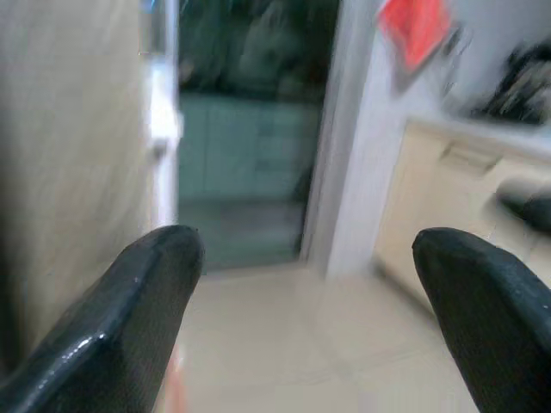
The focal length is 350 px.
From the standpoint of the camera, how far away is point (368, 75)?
1080 millimetres

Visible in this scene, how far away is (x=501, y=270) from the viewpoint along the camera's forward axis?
0.070m

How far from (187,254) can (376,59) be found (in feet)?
3.711

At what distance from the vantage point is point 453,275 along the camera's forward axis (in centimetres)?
8.1

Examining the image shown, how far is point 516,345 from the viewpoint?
6.3cm

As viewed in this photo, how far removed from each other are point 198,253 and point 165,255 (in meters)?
0.019

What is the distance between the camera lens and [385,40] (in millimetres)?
1056

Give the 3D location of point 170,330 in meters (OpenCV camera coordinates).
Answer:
(-0.024, 0.028, 0.078)

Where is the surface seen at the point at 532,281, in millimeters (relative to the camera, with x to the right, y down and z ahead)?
(49, 15, 67)

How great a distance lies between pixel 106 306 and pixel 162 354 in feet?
0.065

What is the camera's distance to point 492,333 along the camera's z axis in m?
0.068

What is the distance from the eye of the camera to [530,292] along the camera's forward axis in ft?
0.210

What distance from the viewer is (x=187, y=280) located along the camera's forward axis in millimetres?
88

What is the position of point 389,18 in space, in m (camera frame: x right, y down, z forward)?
(0.334, -0.556, 1.048)

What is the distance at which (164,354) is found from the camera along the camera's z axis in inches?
2.95
